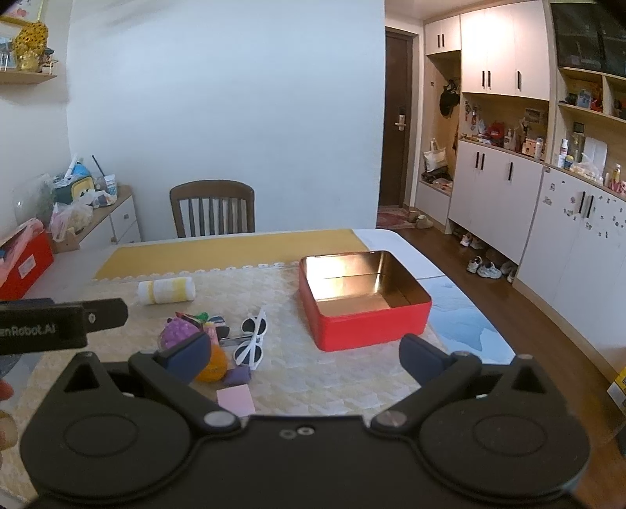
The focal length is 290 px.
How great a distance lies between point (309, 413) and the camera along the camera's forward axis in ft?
1.045

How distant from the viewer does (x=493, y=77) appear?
5.178ft

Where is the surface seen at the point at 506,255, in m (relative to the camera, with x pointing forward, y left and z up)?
(1.912, -1.584, 0.104)

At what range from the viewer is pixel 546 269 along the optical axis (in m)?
1.509

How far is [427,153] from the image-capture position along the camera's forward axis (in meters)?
2.845

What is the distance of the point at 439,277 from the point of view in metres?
0.599

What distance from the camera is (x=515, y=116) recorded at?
178.8 cm

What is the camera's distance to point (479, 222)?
2186 mm

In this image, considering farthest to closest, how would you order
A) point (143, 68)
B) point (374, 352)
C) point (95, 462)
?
point (143, 68)
point (374, 352)
point (95, 462)

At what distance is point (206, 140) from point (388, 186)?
2469 millimetres

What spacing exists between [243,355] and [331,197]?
1236mm

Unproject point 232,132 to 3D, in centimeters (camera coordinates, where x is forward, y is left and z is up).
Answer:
(122.4, 34.6, 63.3)

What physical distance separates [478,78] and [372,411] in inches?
104.63

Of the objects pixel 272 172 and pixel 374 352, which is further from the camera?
pixel 272 172

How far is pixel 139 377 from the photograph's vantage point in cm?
7.0

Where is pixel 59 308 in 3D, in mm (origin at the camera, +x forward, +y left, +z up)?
(101, 119, -19)

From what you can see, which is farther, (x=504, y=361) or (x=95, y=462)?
(x=504, y=361)

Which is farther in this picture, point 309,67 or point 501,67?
point 501,67

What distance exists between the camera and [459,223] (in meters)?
2.477

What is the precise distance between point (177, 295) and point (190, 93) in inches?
42.43

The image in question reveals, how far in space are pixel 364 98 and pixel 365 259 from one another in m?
1.100

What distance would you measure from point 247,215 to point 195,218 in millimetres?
324

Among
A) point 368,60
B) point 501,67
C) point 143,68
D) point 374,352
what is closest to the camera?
point 374,352
